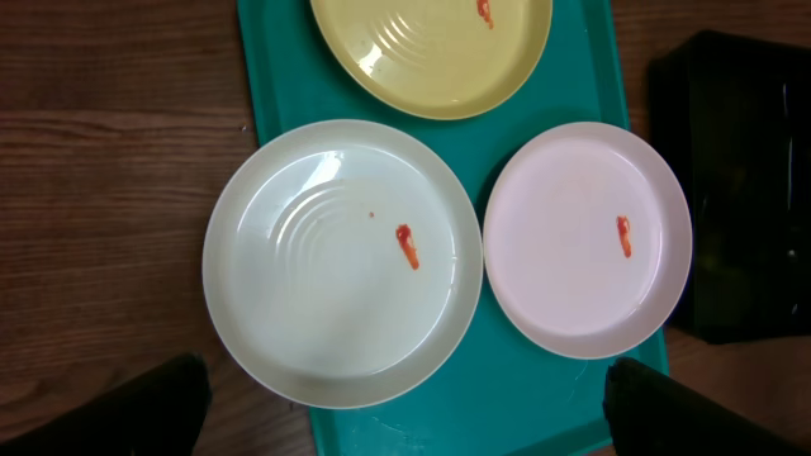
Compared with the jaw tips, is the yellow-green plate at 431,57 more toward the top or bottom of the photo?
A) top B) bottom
A
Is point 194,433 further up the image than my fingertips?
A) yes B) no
B
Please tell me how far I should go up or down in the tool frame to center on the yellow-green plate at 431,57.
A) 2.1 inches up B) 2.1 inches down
A
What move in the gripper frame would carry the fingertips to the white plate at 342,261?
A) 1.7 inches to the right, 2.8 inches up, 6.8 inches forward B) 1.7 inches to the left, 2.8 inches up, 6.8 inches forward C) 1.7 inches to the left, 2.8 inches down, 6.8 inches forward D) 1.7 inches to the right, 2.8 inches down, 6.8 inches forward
C
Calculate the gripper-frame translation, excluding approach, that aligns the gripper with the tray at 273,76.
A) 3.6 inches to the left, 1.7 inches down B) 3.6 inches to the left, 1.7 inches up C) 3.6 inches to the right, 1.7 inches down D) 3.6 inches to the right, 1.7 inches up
B
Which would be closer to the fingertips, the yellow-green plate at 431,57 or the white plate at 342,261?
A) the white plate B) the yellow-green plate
A
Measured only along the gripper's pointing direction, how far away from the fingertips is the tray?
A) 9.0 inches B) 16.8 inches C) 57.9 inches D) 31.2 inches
A
